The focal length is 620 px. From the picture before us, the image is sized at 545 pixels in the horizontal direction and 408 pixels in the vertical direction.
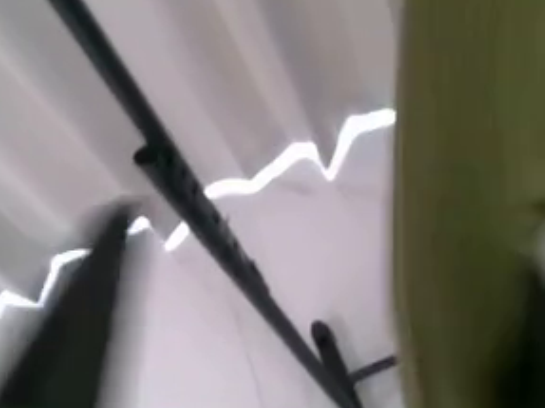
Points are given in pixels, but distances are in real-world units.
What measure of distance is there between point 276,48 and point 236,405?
0.694 metres

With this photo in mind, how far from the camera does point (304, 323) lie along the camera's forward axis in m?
1.229

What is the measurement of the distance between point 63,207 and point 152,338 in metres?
0.358

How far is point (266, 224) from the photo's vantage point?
140.9cm

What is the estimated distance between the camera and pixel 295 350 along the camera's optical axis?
764 mm

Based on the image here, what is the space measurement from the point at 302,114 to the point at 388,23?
0.249m

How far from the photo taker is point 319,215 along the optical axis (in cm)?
137.4

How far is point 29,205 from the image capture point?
1333mm

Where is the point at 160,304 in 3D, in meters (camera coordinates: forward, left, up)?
(1.381, 0.256, -0.230)

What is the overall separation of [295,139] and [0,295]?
0.808m

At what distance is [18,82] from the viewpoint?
3.637ft

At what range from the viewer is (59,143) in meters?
1.235

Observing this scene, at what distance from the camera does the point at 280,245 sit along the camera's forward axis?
1.361m

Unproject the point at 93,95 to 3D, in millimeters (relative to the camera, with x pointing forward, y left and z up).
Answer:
(1183, 347, 209)

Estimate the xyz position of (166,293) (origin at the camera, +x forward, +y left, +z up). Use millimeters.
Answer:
(1395, 245, -206)

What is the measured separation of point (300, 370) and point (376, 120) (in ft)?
1.977

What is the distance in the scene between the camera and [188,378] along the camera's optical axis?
48.64 inches
